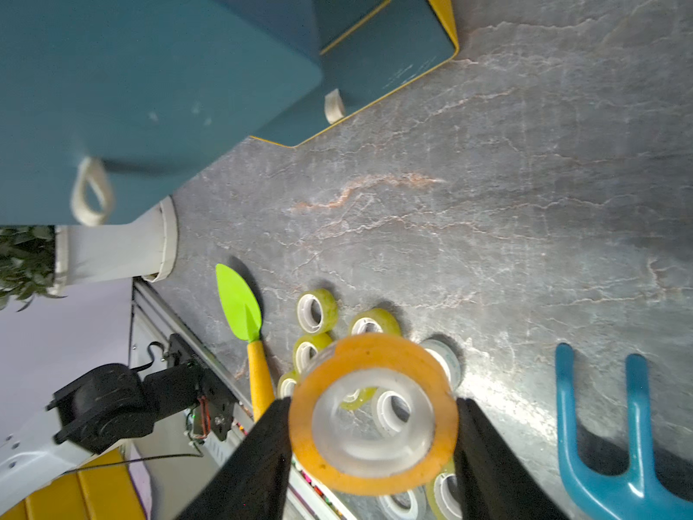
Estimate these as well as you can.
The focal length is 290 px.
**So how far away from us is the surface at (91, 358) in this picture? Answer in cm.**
65

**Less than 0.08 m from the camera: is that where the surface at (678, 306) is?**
no

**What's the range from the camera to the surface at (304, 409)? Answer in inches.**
3

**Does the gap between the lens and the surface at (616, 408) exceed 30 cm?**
no

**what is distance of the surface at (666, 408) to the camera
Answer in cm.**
14

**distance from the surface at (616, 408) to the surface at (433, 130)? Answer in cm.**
20

